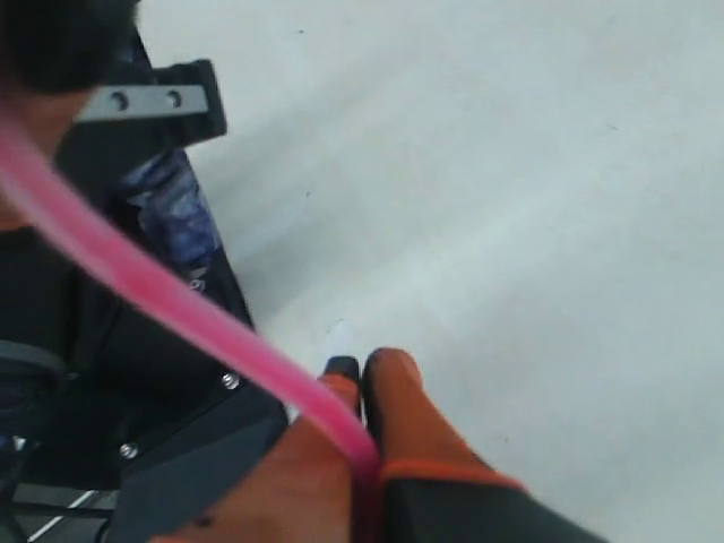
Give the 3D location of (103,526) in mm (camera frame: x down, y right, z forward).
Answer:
(168, -154, 338)

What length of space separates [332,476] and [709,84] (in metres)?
0.339

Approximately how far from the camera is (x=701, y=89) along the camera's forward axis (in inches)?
12.48

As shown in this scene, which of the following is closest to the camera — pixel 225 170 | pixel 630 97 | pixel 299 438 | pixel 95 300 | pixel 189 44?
pixel 299 438

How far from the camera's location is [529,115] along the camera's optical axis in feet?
1.164

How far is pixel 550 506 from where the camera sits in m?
0.254

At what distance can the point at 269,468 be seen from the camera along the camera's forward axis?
0.248ft

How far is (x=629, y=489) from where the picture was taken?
24.5cm

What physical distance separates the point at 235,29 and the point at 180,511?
409mm

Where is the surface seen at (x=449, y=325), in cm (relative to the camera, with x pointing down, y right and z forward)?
(4.4, 5.0, 31.2)

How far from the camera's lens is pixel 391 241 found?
1.156ft

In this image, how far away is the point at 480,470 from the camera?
73 mm

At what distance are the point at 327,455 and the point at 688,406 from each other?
233 mm

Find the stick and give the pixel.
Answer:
(170, 301)

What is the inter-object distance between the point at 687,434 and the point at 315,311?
8.08 inches

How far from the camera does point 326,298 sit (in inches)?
13.87

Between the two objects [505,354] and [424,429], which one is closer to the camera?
[424,429]

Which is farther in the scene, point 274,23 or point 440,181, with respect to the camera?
point 274,23
